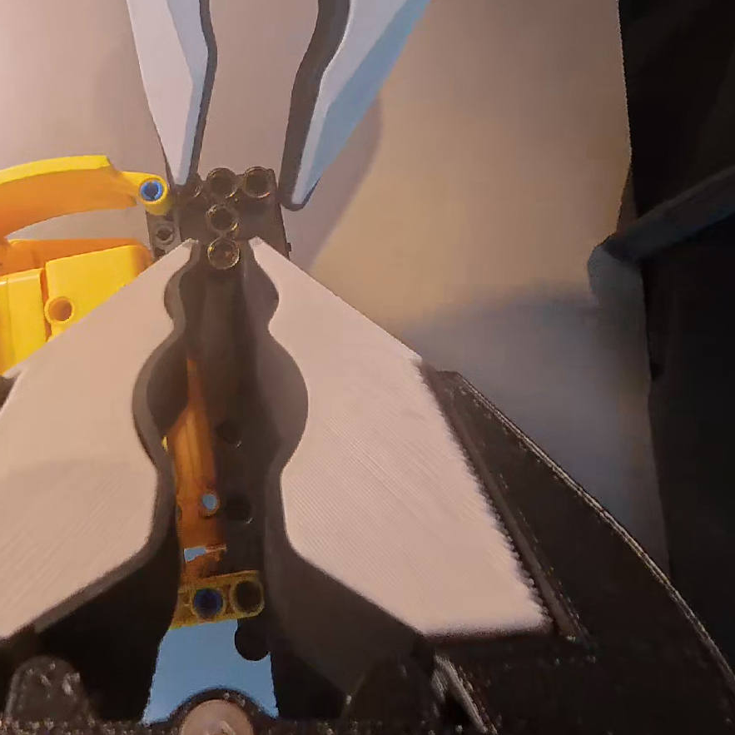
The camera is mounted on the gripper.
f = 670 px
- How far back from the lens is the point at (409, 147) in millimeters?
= 254
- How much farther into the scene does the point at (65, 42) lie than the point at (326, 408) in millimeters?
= 145
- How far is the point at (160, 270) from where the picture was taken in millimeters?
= 115
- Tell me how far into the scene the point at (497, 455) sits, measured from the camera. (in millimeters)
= 90
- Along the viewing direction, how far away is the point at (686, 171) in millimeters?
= 248
